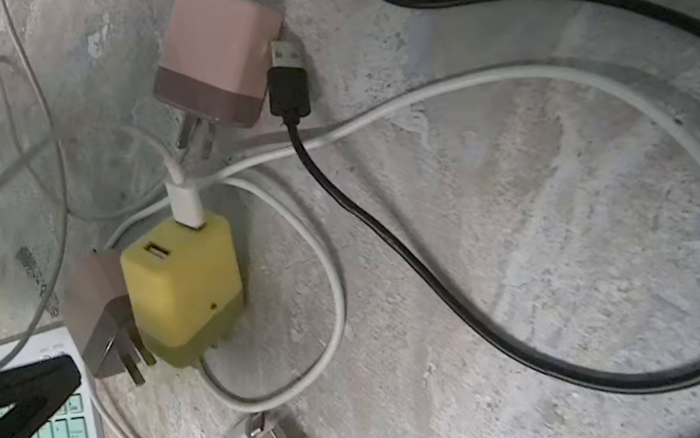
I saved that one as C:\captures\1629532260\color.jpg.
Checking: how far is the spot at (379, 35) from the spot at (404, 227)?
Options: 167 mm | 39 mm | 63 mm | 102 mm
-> 63 mm
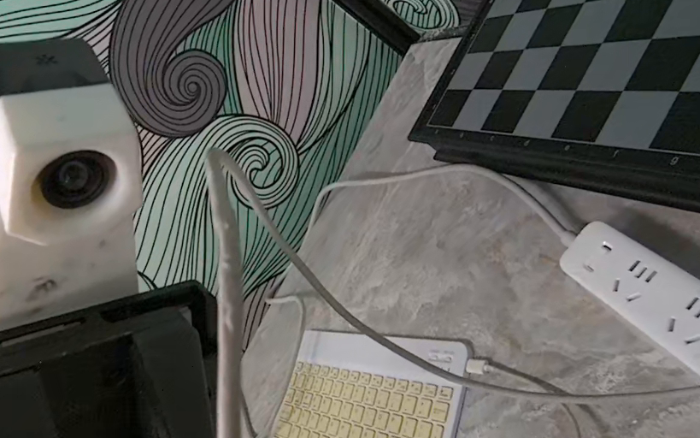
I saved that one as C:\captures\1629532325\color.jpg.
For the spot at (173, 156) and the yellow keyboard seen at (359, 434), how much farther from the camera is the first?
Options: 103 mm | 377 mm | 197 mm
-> 197 mm
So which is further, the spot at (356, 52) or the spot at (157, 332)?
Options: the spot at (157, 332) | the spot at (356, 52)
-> the spot at (356, 52)
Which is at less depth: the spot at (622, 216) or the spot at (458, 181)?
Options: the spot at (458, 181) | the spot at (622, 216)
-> the spot at (622, 216)
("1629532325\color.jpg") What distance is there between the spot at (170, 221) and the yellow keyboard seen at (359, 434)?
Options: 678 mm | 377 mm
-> 377 mm
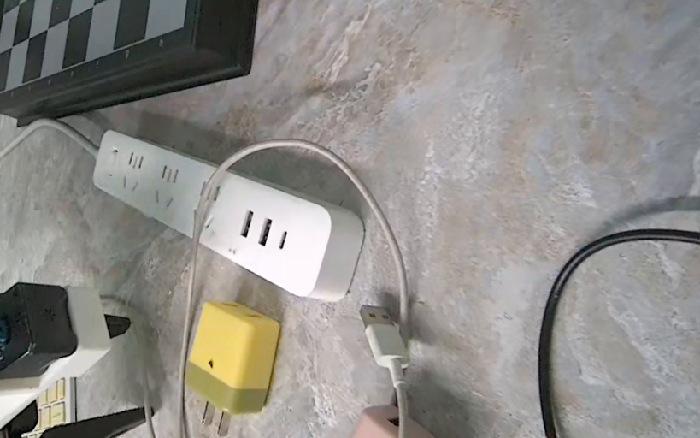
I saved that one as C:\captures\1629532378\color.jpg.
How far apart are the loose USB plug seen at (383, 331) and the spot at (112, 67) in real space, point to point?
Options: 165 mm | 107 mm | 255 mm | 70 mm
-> 255 mm
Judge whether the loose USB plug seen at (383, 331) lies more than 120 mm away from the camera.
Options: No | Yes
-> Yes
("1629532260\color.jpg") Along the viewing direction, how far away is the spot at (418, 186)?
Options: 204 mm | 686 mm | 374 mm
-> 204 mm
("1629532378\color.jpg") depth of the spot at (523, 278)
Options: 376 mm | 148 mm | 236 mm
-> 236 mm
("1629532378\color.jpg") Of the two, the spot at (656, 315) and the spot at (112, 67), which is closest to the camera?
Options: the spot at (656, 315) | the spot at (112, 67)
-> the spot at (656, 315)
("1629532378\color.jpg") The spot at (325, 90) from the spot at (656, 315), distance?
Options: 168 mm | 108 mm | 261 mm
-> 168 mm
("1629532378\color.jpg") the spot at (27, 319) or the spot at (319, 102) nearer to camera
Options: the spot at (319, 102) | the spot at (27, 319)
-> the spot at (27, 319)
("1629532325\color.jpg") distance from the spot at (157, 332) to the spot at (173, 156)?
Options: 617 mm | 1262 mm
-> 617 mm
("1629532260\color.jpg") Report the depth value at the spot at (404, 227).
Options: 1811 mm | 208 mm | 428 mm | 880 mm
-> 208 mm
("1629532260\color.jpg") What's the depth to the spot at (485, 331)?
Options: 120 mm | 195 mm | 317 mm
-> 195 mm
